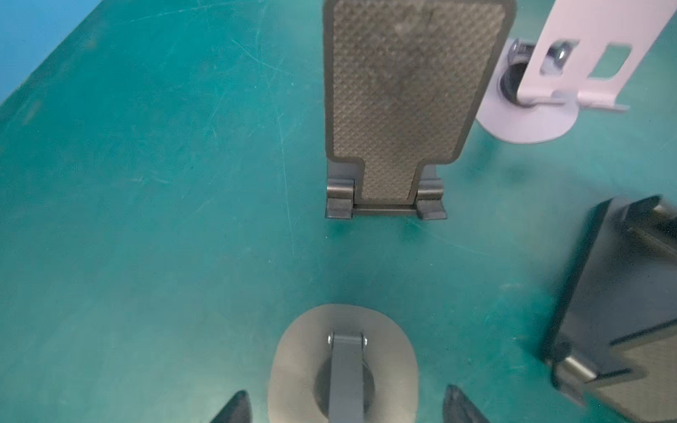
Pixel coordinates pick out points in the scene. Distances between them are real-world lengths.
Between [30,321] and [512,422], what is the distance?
0.277 metres

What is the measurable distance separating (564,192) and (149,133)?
28.4 cm

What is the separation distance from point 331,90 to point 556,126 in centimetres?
18.0

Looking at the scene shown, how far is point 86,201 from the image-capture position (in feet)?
0.595

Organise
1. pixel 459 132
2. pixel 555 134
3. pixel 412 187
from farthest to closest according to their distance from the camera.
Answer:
1. pixel 555 134
2. pixel 412 187
3. pixel 459 132

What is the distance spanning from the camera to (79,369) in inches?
5.87

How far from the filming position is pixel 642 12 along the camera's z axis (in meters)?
0.139

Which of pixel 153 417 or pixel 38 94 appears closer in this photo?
pixel 153 417

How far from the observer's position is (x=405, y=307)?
16.2 cm

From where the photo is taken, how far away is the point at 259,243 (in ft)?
0.569

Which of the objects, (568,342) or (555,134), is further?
(555,134)

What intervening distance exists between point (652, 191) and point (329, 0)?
0.242 meters

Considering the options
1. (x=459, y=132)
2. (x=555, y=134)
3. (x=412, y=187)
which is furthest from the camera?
(x=555, y=134)

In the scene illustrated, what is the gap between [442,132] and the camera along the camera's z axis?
0.135 metres

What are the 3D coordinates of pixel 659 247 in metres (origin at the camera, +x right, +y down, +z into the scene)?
(0.198, 0.021, 0.166)

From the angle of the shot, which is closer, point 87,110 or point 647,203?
point 647,203

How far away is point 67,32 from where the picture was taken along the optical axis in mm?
225

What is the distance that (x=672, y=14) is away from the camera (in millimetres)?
138

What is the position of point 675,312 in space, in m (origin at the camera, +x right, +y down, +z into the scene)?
(0.201, 0.056, 0.157)

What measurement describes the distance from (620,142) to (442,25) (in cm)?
19.2

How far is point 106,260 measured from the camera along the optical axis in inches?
6.66

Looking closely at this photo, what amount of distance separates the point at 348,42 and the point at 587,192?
7.45 inches

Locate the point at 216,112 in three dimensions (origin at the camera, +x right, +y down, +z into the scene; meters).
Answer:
(-0.085, -0.062, 0.204)
